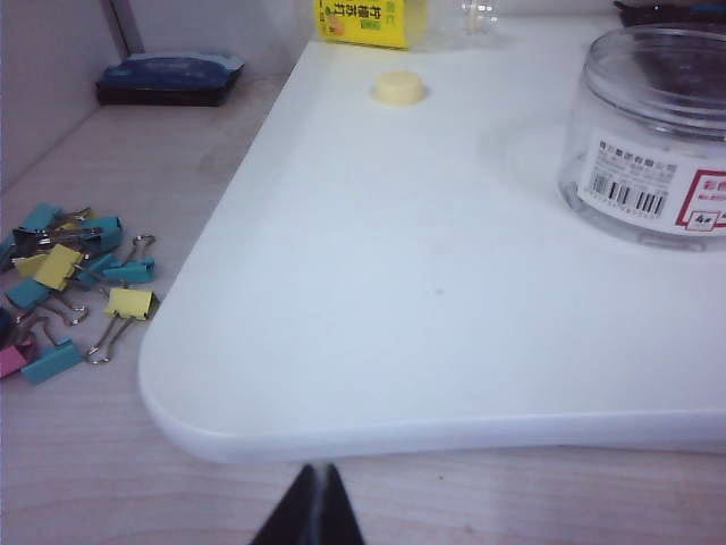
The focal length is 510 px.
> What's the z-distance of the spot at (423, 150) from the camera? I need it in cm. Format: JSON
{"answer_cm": 31.4}
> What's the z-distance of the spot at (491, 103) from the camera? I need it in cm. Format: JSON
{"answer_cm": 35.7}
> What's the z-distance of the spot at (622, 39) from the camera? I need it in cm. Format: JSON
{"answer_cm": 25.6}
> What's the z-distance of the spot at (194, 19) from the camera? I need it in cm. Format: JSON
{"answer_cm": 54.8}
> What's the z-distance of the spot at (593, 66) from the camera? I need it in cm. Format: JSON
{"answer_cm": 22.8}
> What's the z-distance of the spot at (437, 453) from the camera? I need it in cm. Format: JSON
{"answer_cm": 22.4}
